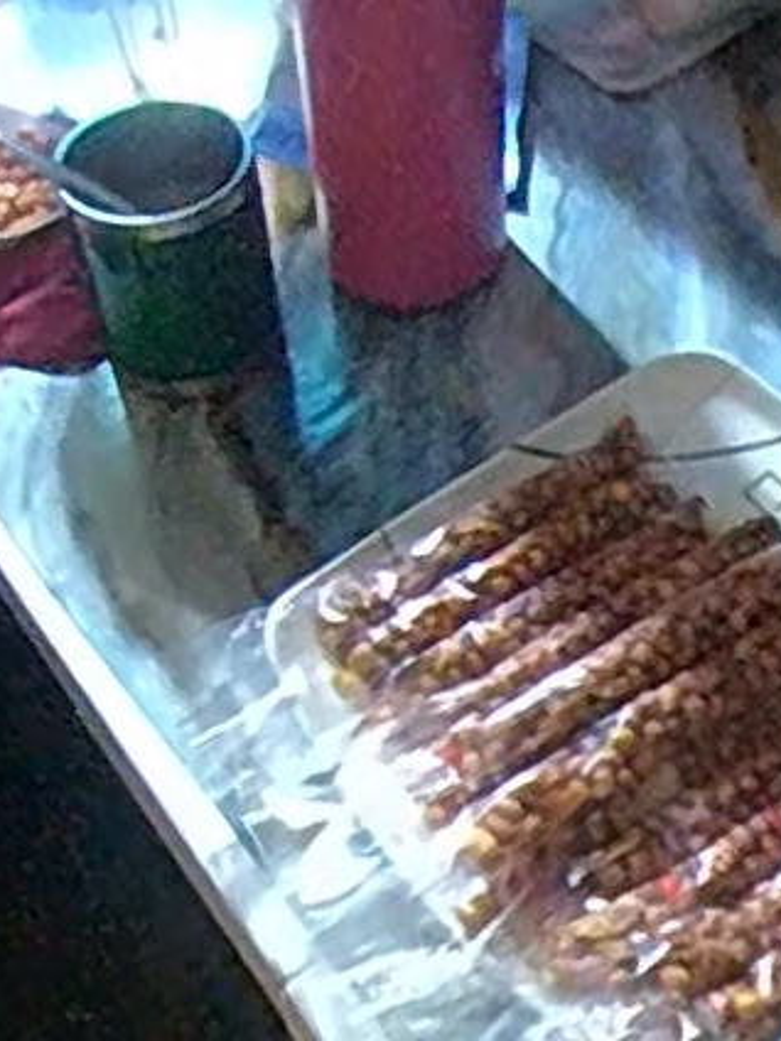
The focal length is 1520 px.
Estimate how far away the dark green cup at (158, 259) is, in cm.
68.5
